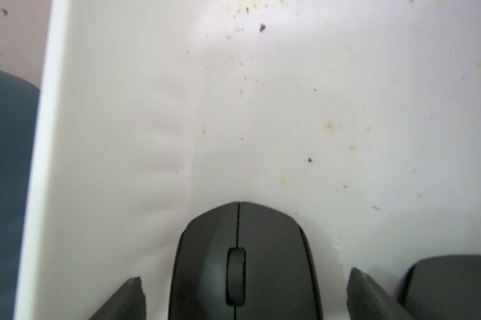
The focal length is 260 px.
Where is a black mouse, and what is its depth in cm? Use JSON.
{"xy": [241, 318], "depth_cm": 9.0}
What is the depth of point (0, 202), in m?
0.099
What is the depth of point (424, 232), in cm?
10.1
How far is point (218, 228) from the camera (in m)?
0.100
